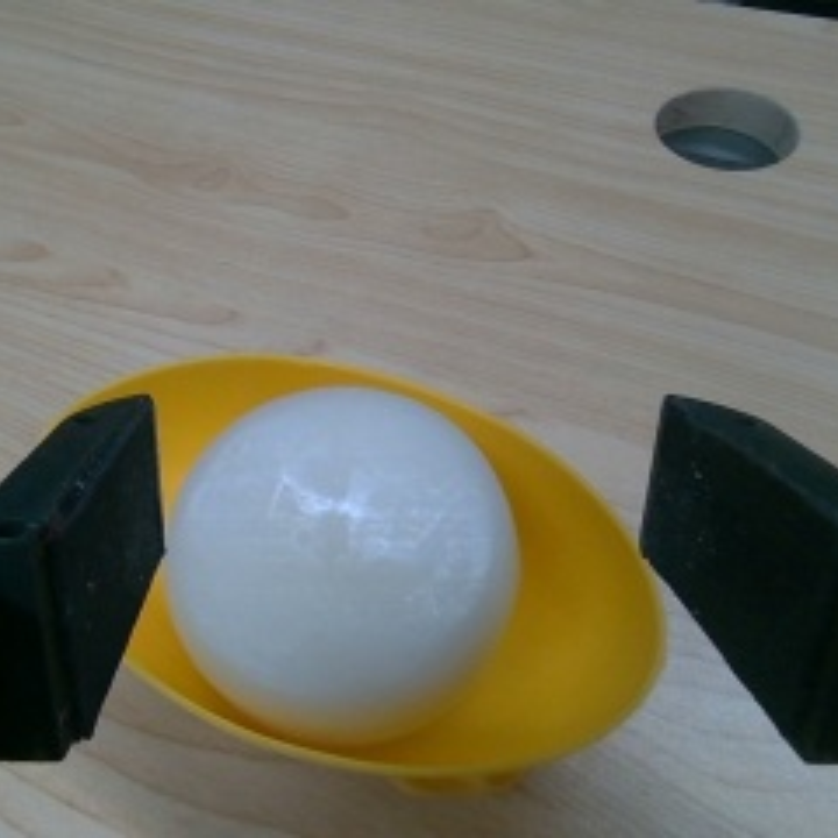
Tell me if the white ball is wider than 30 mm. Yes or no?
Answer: yes
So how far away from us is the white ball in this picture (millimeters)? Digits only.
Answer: 133
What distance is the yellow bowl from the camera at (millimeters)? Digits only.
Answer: 136
